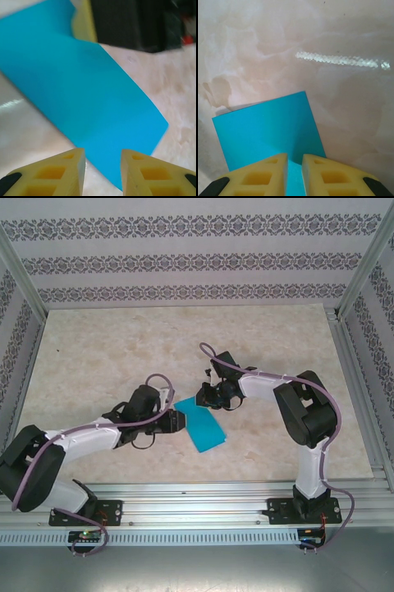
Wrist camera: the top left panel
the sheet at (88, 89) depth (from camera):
6.5 in
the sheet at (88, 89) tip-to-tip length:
8.2 in
